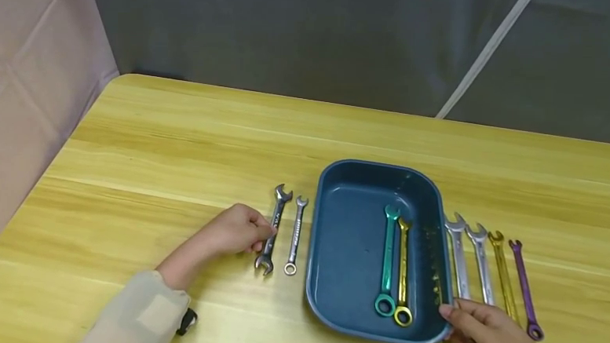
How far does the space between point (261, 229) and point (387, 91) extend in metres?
0.354

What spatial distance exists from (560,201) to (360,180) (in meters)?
0.311

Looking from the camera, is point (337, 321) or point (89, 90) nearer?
point (337, 321)

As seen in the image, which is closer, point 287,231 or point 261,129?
point 287,231

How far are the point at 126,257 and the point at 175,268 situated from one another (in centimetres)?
14.2

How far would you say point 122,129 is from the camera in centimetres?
59.1

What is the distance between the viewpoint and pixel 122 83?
2.097ft

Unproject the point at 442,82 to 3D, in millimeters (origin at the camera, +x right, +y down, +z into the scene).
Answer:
(221, -160, 602)

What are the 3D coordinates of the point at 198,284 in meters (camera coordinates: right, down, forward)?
(-0.136, 0.160, 0.476)

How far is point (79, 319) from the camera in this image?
17.24 inches

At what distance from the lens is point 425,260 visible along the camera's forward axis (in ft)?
1.704

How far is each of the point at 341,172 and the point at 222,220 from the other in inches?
7.78

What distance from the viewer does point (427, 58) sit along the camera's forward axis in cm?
56.2

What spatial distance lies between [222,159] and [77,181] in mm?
221

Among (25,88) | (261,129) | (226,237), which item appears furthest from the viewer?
(261,129)

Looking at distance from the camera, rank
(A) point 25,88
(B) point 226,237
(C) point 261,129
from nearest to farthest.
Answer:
(B) point 226,237, (A) point 25,88, (C) point 261,129

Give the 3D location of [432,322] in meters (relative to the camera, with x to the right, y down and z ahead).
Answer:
(0.153, 0.201, 0.482)

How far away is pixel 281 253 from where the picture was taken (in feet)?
1.672

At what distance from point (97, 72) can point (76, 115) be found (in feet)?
0.376

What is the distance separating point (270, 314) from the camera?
0.468m

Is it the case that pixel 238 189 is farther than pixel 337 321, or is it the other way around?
pixel 238 189

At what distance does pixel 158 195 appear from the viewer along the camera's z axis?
534mm

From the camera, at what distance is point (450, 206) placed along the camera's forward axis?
22.72 inches
